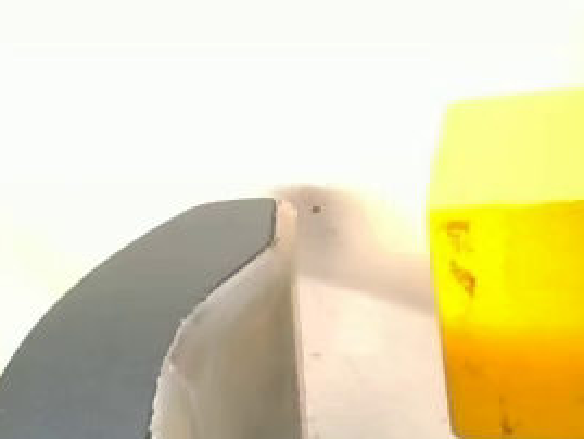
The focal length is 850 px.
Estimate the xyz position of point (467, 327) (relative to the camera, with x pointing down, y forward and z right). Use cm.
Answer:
(1.5, 11.8, 2.5)

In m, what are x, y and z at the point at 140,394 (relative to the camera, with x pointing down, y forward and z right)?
(0.018, 0.084, -0.015)

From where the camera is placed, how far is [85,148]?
0.17 meters

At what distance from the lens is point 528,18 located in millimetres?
136

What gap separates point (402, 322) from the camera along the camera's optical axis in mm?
167

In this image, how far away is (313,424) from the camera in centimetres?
18.5

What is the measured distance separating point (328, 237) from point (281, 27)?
1.59 inches

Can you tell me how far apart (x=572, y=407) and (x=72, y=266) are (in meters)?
0.11

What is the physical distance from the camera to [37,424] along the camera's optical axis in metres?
0.08

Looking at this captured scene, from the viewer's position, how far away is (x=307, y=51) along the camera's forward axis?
0.15m

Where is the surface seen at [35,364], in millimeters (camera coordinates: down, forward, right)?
(16, 90, -28)

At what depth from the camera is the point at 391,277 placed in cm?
16.3

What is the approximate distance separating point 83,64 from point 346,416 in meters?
0.09

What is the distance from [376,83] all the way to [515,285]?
0.05 metres

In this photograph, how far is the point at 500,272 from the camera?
0.11 m

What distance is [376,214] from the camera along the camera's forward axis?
0.16 m
